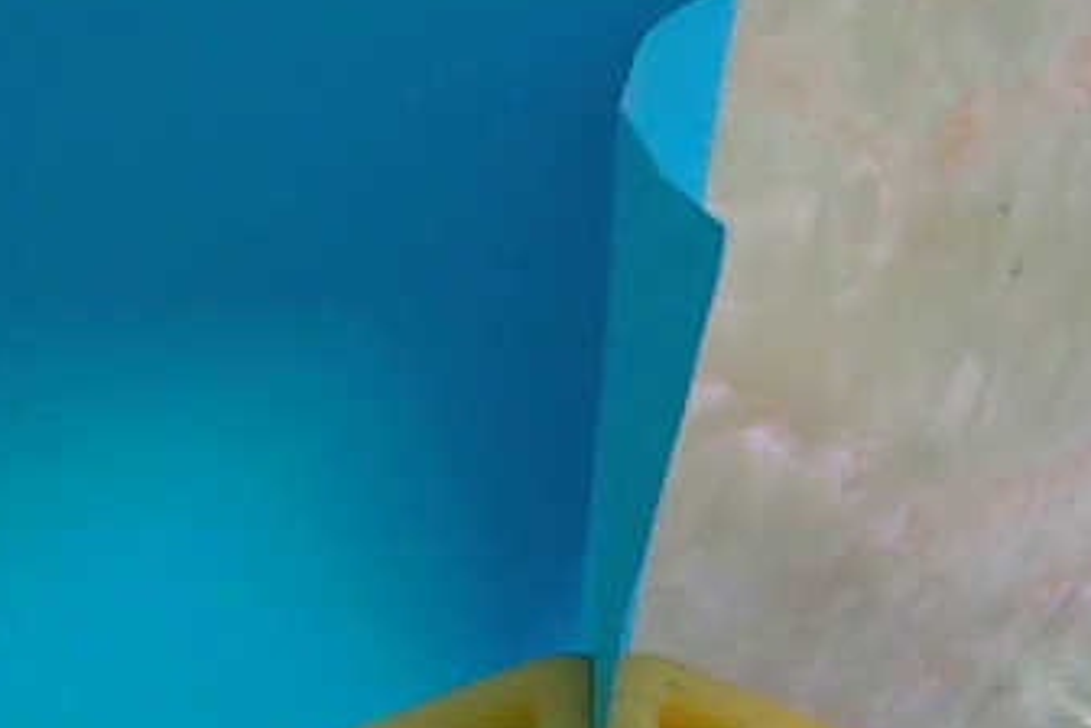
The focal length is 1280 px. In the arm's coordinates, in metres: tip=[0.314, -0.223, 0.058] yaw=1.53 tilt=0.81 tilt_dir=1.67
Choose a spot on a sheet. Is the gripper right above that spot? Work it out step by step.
Sheet: at (193, 407)
Going straight down, the gripper lands at: (290, 433)
Gap right in the image ~ -0.009 m
Gap up in the image ~ 0.006 m
Image right, in the arm's axes = (cos(yaw), sin(yaw)) = (cos(1.53), sin(1.53)) = (0.041, 0.999)
Image up, in the arm's axes = (-sin(yaw), cos(yaw)) = (-0.999, 0.041)
Move = gap right * image right + gap up * image up = -0.009 * (0.041, 0.999) + 0.006 * (-0.999, 0.041) = (-0.006, -0.009) m
New position = tip + move = (0.314, -0.223) + (-0.006, -0.009) = (0.308, -0.232) m
Distance to move = sqrt((-0.006)**2 + (-0.009)**2) = 0.011 m
Lined up (within 0.02 m)? 0.011 < 0.02, so yes
